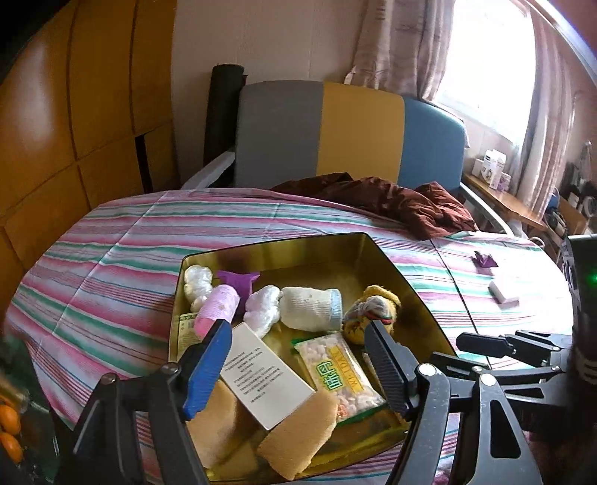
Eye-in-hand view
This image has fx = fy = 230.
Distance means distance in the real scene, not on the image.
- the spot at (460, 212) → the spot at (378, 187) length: 42 centimetres
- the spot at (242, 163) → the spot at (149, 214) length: 61 centimetres
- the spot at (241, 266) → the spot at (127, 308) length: 19 centimetres
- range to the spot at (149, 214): 47 centimetres
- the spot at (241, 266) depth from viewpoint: 33 centimetres
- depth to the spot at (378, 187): 50 centimetres
